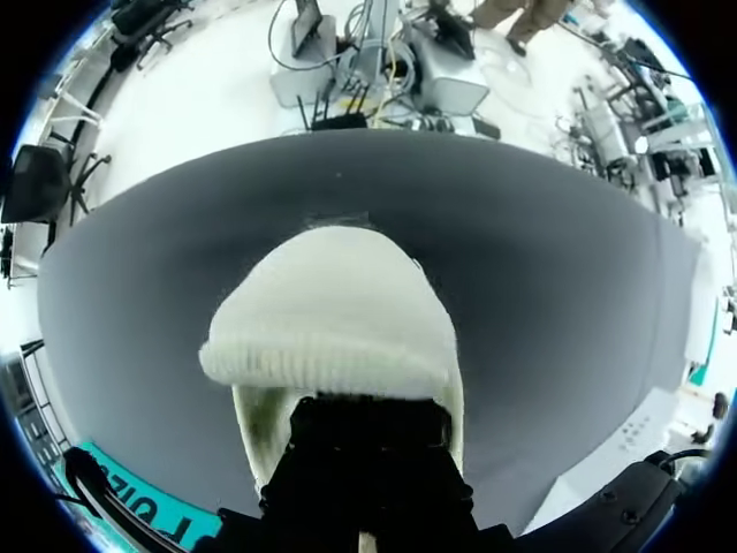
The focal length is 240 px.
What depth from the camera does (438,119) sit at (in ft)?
2.434

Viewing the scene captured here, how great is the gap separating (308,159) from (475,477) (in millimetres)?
304

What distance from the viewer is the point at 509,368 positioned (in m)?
0.156

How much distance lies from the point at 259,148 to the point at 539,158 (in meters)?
0.222

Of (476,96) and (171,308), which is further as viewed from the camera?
(476,96)

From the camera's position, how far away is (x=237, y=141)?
0.837 meters

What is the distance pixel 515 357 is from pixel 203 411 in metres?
0.251

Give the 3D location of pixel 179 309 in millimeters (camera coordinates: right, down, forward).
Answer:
(-140, 19, 138)

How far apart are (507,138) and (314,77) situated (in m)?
0.929

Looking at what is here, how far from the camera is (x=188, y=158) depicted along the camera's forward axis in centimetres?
82.3

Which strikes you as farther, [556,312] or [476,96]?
[476,96]

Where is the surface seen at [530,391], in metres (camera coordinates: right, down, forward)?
(0.137, 0.092, 0.159)

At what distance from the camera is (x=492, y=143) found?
0.148 meters

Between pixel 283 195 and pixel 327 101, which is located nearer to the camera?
pixel 283 195

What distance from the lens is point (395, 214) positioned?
14.5 centimetres

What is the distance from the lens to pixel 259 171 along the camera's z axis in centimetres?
13.8

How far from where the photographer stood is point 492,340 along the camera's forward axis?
0.502 ft
